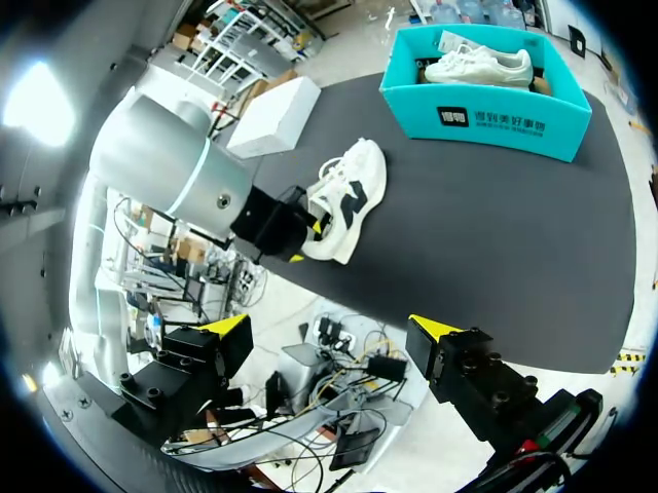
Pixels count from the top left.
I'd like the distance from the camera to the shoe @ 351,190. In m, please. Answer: 0.416
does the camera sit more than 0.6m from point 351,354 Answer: yes
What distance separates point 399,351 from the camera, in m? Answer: 0.942
